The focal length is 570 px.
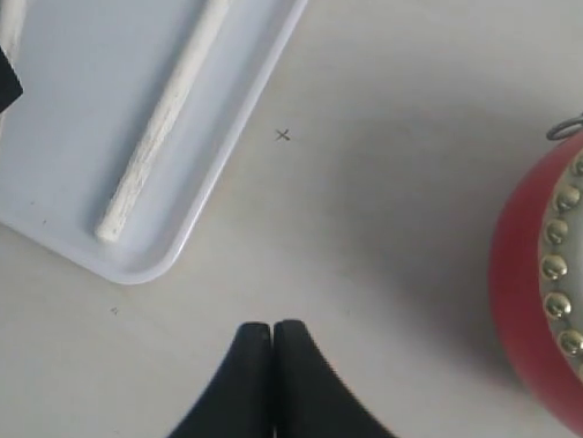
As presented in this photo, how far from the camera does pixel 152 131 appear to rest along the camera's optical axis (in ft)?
1.064

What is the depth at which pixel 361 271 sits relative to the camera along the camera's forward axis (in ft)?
0.984

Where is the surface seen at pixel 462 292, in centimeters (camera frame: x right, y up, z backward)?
(8.5, -3.7, -29.1)

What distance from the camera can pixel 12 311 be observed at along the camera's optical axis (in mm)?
327

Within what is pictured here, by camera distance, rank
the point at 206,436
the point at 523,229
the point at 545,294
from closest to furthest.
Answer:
1. the point at 206,436
2. the point at 545,294
3. the point at 523,229

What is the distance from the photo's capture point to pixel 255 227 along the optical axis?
12.36 inches

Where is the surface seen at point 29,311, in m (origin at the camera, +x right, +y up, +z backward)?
(-0.151, -0.053, -0.325)

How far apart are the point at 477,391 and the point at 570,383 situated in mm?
93

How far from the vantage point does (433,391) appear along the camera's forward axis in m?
0.283

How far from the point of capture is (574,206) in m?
0.191

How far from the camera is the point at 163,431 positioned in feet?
0.985

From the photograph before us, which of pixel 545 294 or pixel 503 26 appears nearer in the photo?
pixel 545 294

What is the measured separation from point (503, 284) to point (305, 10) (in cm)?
20.0

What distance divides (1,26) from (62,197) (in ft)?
0.413

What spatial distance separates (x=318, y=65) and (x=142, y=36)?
11.1cm

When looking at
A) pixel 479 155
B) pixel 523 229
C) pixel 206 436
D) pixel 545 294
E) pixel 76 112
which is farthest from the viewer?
pixel 76 112

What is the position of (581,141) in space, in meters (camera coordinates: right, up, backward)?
(0.103, 0.028, -0.210)

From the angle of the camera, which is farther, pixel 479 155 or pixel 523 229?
pixel 479 155

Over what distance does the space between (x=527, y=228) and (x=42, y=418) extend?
0.873 feet

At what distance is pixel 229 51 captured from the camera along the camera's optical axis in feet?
1.098

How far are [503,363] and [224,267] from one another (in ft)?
0.484

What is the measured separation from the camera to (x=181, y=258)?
1.040 feet
